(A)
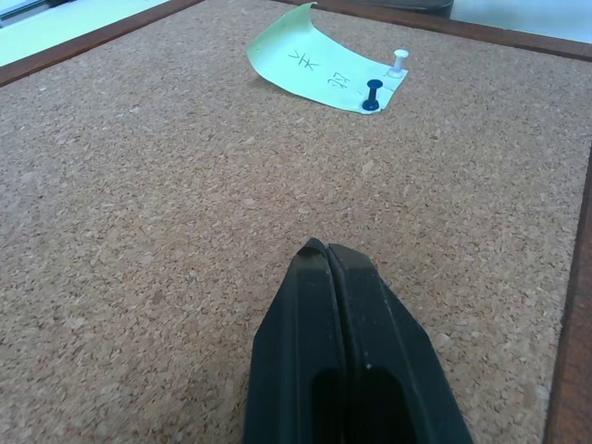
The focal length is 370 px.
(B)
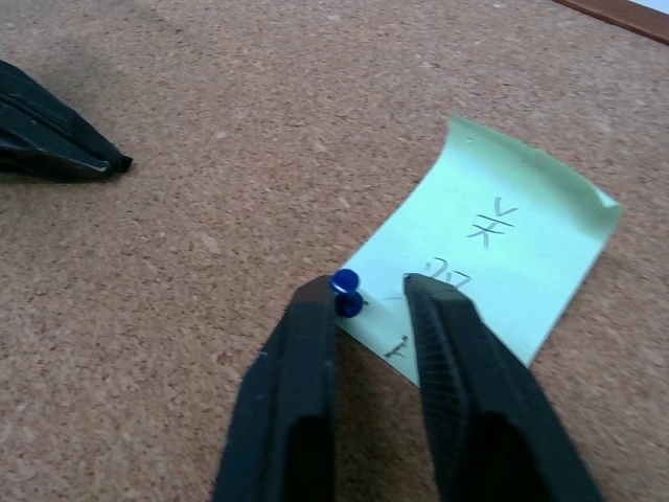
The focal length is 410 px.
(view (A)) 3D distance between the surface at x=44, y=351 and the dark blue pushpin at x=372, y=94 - 15.0cm.
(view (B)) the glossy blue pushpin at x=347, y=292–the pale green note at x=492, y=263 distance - 4.3cm.
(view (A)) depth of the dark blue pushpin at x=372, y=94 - 16.0cm.
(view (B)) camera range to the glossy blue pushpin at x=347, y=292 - 9.7cm.
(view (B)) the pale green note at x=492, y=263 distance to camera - 11.0cm.
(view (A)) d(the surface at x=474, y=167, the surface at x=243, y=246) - 9.1cm.
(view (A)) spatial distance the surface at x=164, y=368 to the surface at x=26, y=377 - 3.3cm.
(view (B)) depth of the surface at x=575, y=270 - 10.8cm.
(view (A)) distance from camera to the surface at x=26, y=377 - 8.6cm.
